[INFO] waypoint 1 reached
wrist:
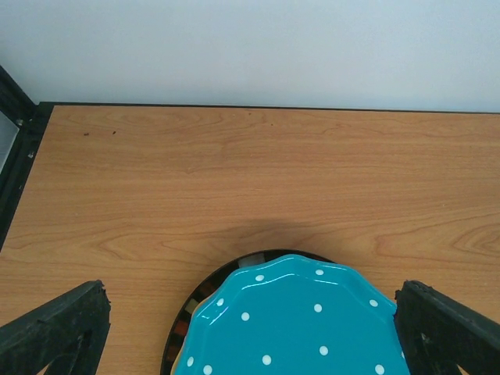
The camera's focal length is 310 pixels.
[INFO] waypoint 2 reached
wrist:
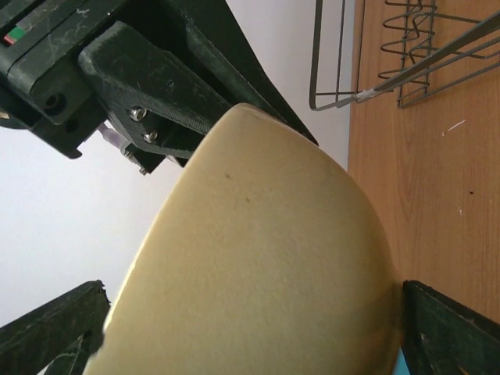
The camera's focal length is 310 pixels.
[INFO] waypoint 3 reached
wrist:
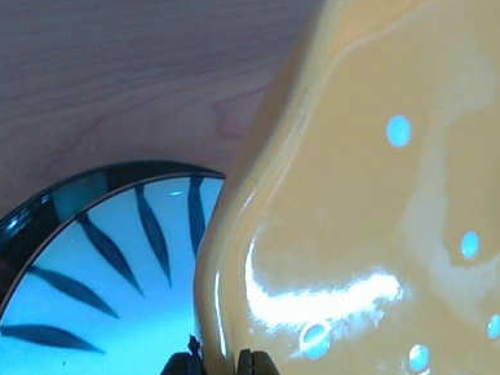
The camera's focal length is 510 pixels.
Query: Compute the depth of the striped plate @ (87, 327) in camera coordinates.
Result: 21.8 cm
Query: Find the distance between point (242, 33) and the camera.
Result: 33.3 cm
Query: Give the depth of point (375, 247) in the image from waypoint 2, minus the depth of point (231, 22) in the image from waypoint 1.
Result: -25.2 cm
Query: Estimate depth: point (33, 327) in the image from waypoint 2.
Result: 6.4 cm
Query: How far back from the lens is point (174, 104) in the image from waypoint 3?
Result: 29.4 cm
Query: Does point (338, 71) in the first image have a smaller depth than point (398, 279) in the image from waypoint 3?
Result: nope
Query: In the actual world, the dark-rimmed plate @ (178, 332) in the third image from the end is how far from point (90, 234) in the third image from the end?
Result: 15.4 cm
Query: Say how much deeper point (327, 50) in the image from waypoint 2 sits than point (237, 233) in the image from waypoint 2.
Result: 54.8 cm
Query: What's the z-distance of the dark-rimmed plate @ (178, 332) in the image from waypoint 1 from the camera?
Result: 27.6 cm
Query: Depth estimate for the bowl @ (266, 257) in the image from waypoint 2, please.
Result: 6.6 cm
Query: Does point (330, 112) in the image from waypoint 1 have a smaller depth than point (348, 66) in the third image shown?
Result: nope
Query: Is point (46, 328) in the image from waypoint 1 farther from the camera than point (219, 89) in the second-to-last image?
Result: nope
